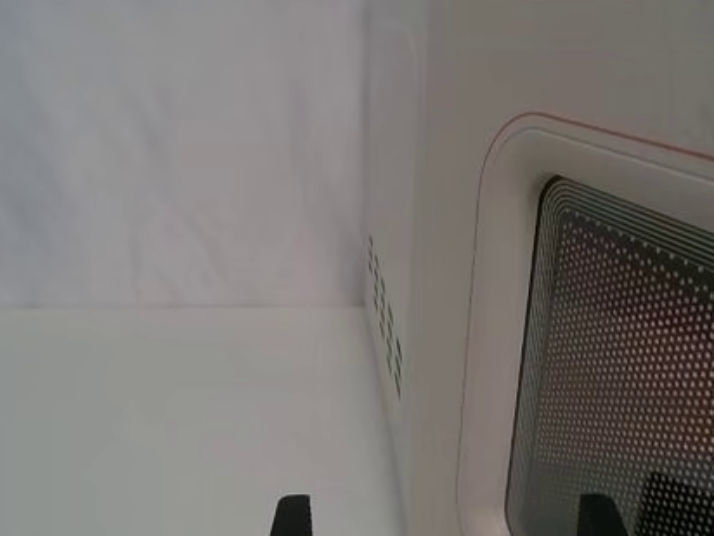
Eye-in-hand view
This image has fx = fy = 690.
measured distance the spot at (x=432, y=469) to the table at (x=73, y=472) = 21.7 cm.
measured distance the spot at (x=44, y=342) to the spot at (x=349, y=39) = 31.6 cm.
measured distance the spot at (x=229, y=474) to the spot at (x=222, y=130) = 26.1 cm.
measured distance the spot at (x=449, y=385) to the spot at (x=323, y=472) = 15.8 cm.
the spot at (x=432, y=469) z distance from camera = 28.2 cm.
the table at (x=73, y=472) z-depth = 38.8 cm.
